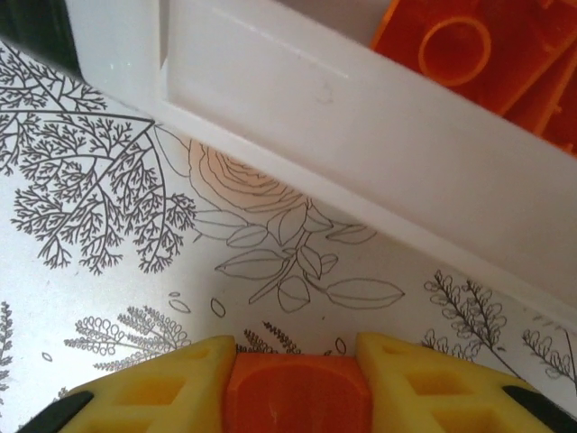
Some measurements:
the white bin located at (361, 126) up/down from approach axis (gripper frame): Up by 0.062 m.
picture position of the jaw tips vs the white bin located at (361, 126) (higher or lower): Lower.
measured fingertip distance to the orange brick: 0.015 m.
